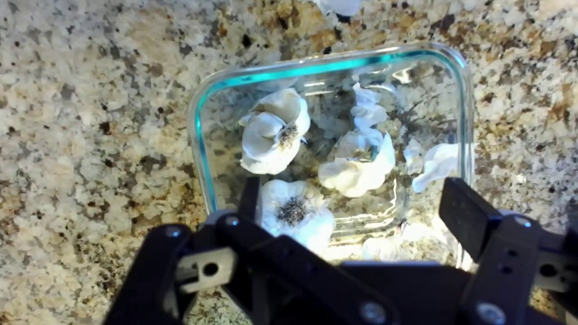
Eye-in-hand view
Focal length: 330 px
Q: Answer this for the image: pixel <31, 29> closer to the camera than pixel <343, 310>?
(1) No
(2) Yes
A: (1) No
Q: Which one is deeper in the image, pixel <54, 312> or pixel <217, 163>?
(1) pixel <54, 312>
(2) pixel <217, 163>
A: (1) pixel <54, 312>
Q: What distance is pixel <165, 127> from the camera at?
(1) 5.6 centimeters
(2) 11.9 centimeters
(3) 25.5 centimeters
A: (3) 25.5 centimeters
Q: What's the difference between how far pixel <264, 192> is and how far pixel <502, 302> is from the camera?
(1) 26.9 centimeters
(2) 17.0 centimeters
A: (2) 17.0 centimeters
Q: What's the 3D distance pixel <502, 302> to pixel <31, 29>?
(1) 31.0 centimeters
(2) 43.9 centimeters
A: (1) 31.0 centimeters
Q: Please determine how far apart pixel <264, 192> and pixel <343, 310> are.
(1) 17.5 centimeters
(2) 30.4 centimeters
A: (1) 17.5 centimeters
